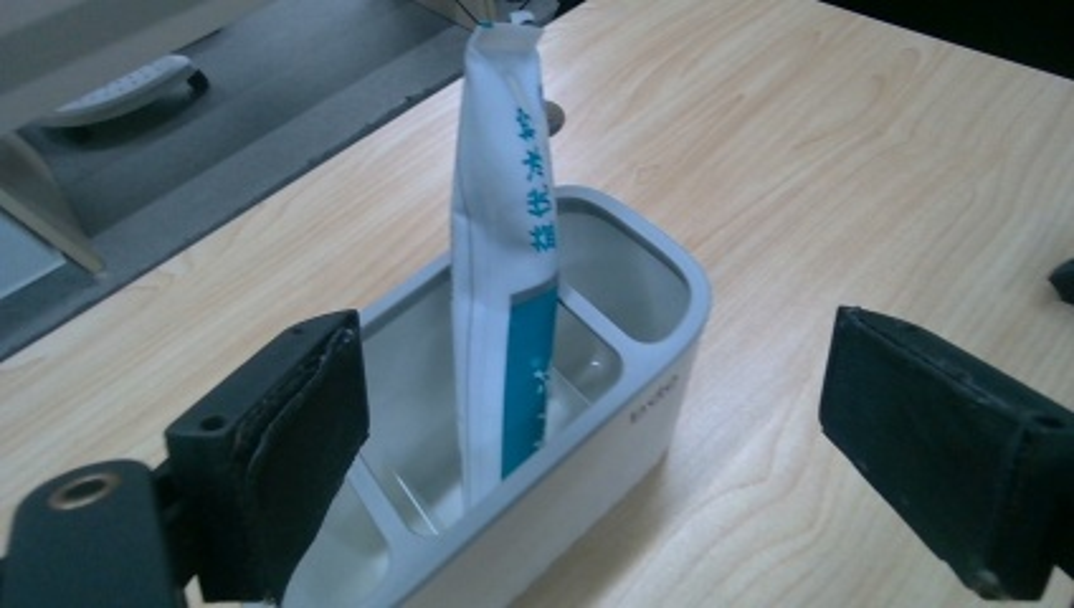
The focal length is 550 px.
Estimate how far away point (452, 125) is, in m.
0.401
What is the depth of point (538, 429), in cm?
17.9
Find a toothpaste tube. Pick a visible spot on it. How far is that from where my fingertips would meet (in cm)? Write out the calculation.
Where the fingertips would meet: pixel (584, 340), depth ≈ 11.4 cm
Toothpaste tube: pixel (507, 254), depth ≈ 15.5 cm
Ahead = object depth - fingertip depth = 15.5 - 11.4 = 4.1 cm
Right of the fingertips ≈ -1.8 cm
Down from the fingertips ≈ -2.1 cm
Distance = √(ahead² + right² + down²) = √(4.1² + (-1.8)² + (-2.1)²) = 4.9 cm
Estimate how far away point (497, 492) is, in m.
0.136
